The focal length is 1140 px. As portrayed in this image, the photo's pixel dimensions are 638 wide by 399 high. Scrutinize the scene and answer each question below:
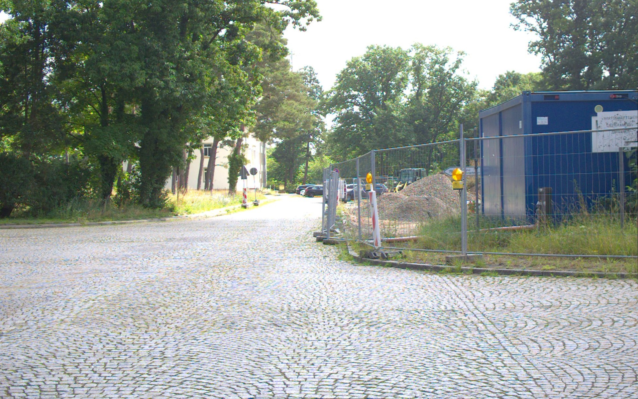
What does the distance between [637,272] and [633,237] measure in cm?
270

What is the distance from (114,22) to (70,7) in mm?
3128

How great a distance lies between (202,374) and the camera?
8963 millimetres

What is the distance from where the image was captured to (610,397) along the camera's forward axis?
26.6 ft

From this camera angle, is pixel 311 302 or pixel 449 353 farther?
pixel 311 302

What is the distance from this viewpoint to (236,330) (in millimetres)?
11658

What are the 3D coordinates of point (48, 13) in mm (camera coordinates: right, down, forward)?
(-11732, -7900, 49705)

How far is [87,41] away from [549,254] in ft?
144

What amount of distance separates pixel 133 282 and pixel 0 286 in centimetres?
199

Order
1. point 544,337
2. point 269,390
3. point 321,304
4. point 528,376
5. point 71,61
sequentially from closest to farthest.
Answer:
1. point 269,390
2. point 528,376
3. point 544,337
4. point 321,304
5. point 71,61

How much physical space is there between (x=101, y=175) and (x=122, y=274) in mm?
37472

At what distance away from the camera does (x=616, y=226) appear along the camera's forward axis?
19576 millimetres

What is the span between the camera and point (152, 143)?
5643 cm

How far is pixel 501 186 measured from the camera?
26376 mm

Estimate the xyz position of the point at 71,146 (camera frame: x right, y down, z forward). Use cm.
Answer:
(-1269, -250, 5891)

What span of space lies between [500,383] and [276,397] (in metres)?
1.82

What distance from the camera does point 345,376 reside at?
8.82 m

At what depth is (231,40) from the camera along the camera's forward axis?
185 feet

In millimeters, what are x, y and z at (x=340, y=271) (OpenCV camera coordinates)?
(386, 1263, 18974)

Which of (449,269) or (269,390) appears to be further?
(449,269)

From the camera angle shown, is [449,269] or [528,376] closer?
[528,376]

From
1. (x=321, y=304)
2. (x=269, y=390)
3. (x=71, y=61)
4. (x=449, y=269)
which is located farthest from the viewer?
(x=71, y=61)

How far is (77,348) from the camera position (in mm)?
10261
